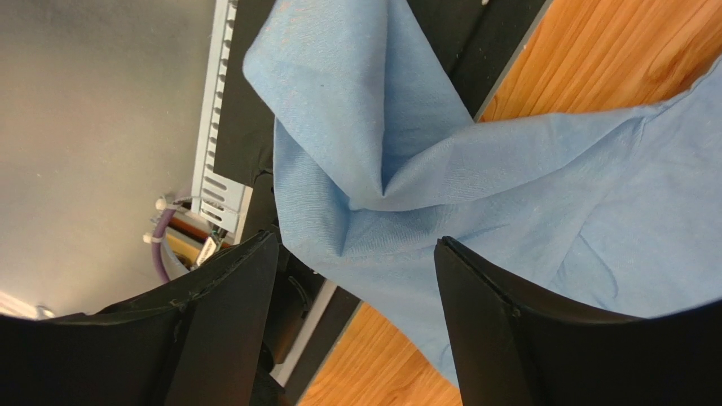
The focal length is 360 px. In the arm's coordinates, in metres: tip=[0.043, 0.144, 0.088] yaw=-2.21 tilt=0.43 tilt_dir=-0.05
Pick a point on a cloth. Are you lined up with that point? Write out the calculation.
Cloth: pixel (577, 195)
Spot straight below the gripper: (377, 193)
Gap right in the image: about 0.103 m
Gap up in the image: about -0.006 m
Image right, in the arm's axes = (cos(yaw), sin(yaw)) = (cos(-2.21), sin(-2.21)) = (-0.597, -0.803)
Image up, in the arm's axes = (-sin(yaw), cos(yaw)) = (0.803, -0.597)
Move = gap right * image right + gap up * image up = 0.103 * (-0.597, -0.803) + (-0.006) * (0.803, -0.597) = (-0.066, -0.079) m
Goal = tip + move = (0.043, 0.144) + (-0.066, -0.079) = (-0.023, 0.065) m
Length of the move = sqrt((-0.066)^2 + (-0.079)^2) = 0.103 m
Lined up (within 0.02 m)? 0.103 >= 0.02, so no
